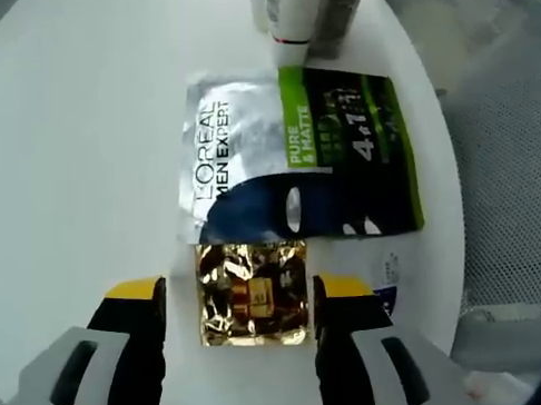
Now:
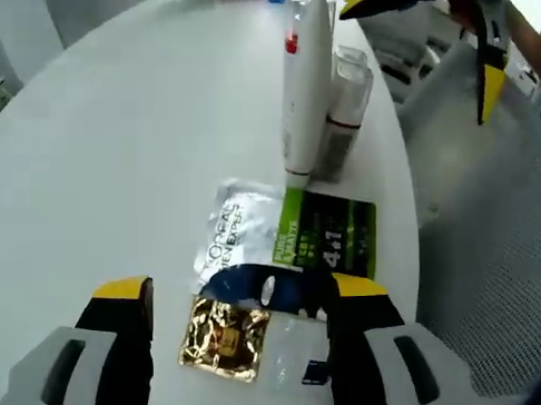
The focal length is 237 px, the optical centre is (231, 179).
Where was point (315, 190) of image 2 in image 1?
[316, 67]
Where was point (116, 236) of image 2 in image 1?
[72, 196]
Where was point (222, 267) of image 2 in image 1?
[220, 193]
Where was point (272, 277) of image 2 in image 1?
[294, 189]
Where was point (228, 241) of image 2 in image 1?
[219, 154]
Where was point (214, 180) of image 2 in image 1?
[178, 82]
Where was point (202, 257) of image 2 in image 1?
[187, 186]
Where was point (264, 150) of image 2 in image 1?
[235, 34]
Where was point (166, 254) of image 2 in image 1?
[138, 197]
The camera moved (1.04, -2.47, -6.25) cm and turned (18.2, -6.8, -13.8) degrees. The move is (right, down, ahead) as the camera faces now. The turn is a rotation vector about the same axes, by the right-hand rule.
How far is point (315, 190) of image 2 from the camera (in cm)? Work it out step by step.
Same point in image 1: (316, 67)
Lens distortion: too large to triangulate
Depth by eye ~ 22.2 cm
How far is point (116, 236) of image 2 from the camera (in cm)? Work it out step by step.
Same point in image 1: (72, 196)
Lens distortion: too large to triangulate
Depth by eye ~ 21.8 cm
